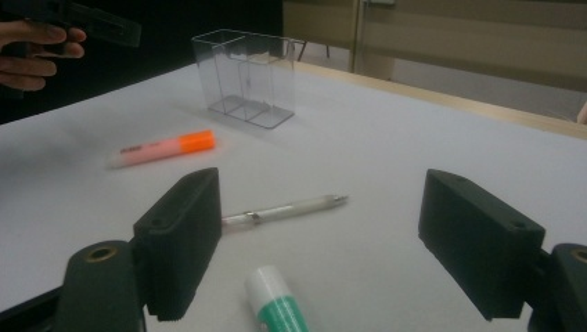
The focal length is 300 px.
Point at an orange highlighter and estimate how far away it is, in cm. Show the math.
Pixel: (198, 141)
Opposite edges: (106, 160), (213, 138)
Size in pixels = √((213 - 106)² + (160 - 138)²) = 109 px
Real size ≈ 12.0 cm
Depth = focal length · real size / size in pixels = 300 · 12.0 / 109 = 33.0 cm
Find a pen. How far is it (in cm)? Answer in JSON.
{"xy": [298, 208], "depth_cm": 27.2}
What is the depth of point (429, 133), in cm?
37.4
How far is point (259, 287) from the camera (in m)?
0.19
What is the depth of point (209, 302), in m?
0.20
